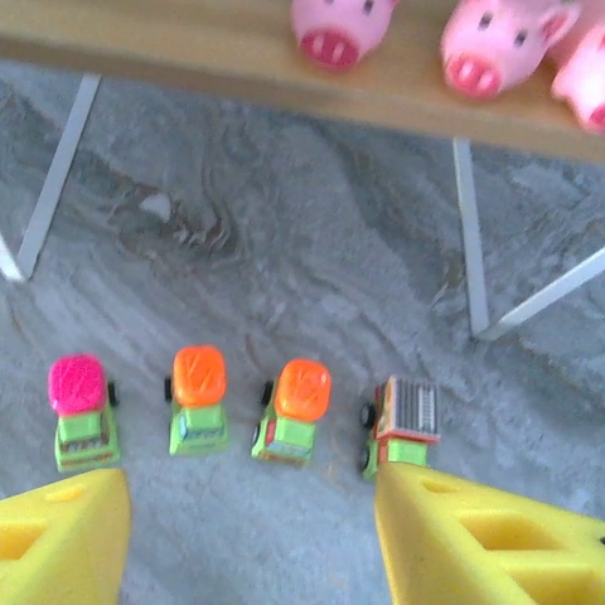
- In image pixel coordinates, with x growing rightward, does the gripped pig @ column 600, row 59 have a larger x value than the pink pig @ column 337, row 32?
- Yes
- Which direction would be a mistaken instruction for sliding from the pink pig @ column 337, row 32 over to the gripped pig @ column 600, row 59 in this image, left or right?
- Left
